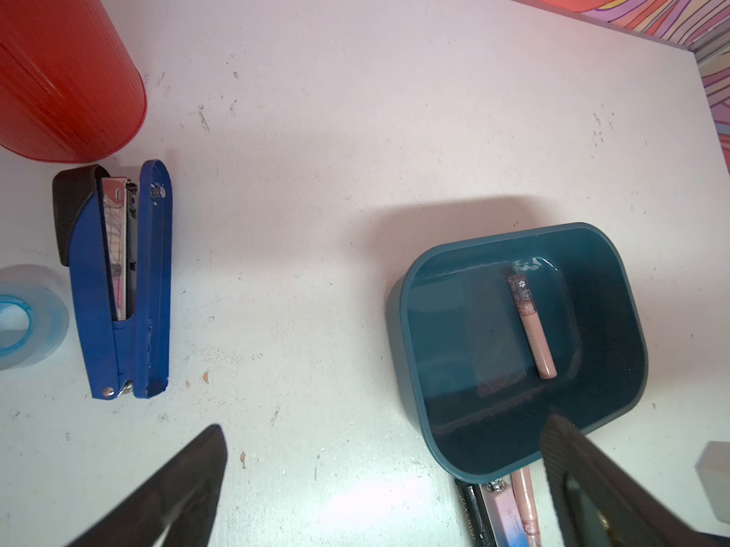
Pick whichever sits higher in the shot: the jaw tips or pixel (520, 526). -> the jaw tips
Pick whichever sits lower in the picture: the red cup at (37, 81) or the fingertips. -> the fingertips
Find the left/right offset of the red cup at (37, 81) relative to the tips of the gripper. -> 18.0 cm left
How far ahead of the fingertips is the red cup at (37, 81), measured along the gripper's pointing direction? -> ~12.7 cm
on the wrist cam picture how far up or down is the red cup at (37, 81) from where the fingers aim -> 9.8 cm up
